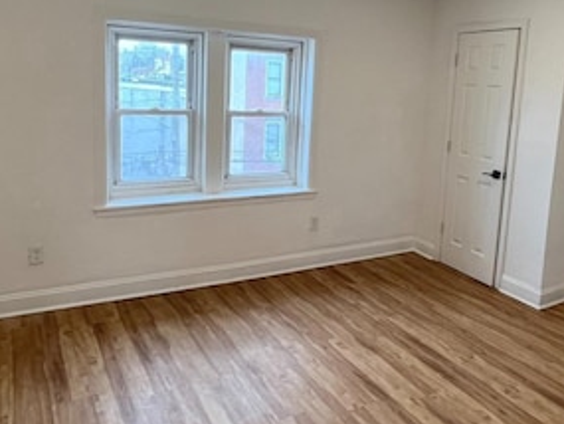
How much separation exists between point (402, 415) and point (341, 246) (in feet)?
6.70

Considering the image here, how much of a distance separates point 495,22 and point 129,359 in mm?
3371

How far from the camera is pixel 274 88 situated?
4.04 m

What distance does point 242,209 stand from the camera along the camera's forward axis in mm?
3960

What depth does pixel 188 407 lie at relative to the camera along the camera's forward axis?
2576 mm

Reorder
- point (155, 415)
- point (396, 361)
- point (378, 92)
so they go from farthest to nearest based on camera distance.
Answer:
1. point (378, 92)
2. point (396, 361)
3. point (155, 415)

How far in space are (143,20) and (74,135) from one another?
85 centimetres

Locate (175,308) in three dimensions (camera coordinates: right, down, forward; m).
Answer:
(-0.69, 0.60, 3.58)

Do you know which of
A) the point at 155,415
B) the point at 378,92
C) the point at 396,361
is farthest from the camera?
the point at 378,92

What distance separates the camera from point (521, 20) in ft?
11.6

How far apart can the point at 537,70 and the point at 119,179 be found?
301 centimetres

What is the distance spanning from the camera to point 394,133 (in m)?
4.42

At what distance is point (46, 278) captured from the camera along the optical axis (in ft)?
11.3

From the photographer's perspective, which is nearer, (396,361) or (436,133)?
(396,361)

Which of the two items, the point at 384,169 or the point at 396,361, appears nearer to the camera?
the point at 396,361

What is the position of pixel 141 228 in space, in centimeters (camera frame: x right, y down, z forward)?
(-94, 9, 364)

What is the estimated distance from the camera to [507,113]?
3.75 metres

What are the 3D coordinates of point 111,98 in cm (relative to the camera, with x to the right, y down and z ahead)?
(-111, -77, 345)

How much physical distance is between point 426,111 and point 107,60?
267 cm

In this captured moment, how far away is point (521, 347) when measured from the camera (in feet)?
10.3

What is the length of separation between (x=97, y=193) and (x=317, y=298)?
5.41 ft

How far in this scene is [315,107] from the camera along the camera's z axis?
4008 millimetres

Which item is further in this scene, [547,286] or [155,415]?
[547,286]
